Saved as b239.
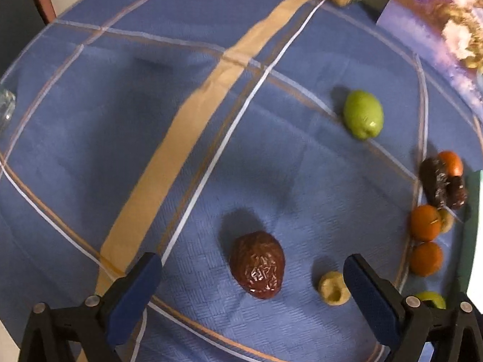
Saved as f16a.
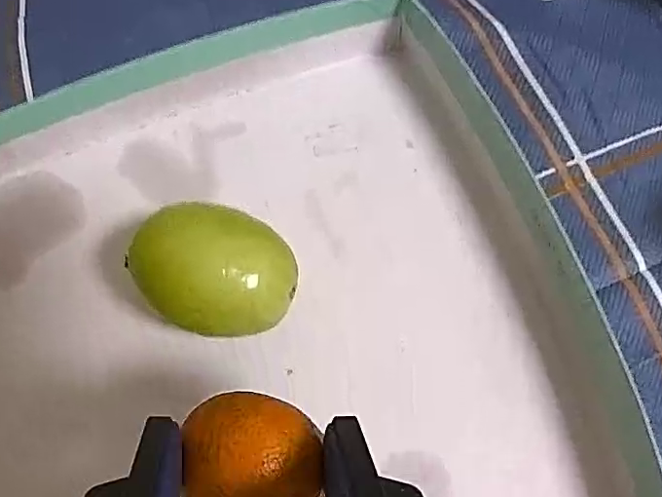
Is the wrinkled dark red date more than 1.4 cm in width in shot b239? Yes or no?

Yes

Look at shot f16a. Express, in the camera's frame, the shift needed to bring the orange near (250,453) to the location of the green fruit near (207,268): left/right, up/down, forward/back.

Left 1.1 cm, up 3.6 cm, forward 4.9 cm

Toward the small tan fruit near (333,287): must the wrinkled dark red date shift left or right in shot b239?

Right

